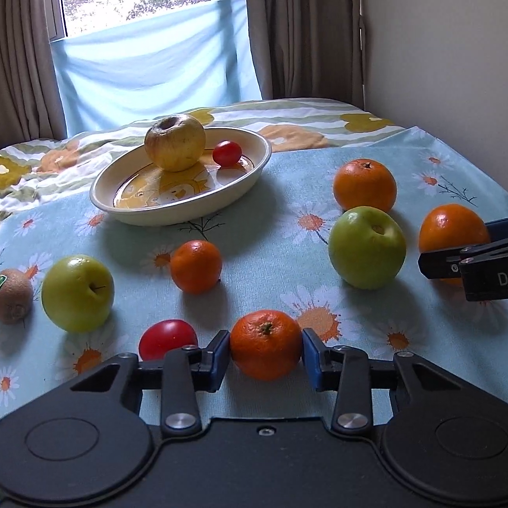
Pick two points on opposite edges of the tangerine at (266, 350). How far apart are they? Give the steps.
True size ≈ 3.5 cm
Endpoints: (266, 310), (266, 380)
Size in pixels = 380 − 310 = 70 px
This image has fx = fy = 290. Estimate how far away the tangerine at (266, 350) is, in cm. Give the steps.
Distance = focal length × true size ÷ size in pixels = 290 × 3.5 ÷ 70 = 14.5 cm
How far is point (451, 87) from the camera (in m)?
0.683
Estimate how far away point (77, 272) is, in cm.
15.6
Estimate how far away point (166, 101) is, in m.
1.309
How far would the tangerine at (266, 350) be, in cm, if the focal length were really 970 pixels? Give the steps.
Distance = focal length × true size ÷ size in pixels = 970 × 3.5 ÷ 70 = 48.5 cm
